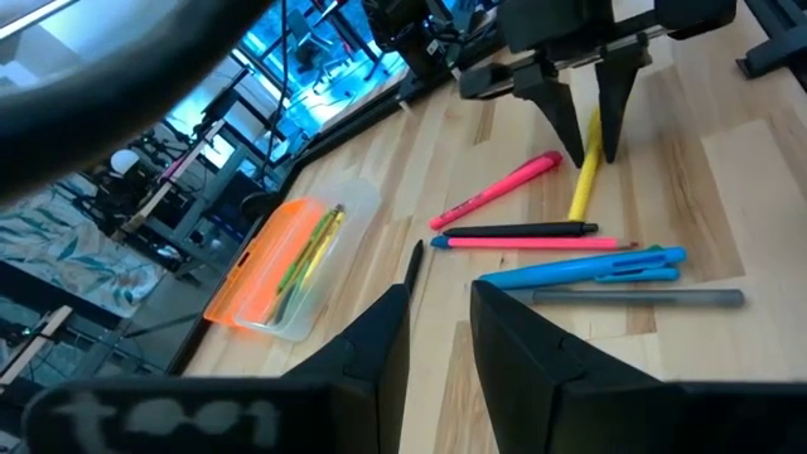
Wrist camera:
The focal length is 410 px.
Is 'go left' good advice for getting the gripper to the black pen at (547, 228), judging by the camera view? no
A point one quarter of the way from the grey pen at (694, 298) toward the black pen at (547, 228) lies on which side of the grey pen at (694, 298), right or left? left
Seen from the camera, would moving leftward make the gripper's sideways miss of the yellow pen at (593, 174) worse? yes
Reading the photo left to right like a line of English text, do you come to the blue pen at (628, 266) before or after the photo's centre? after
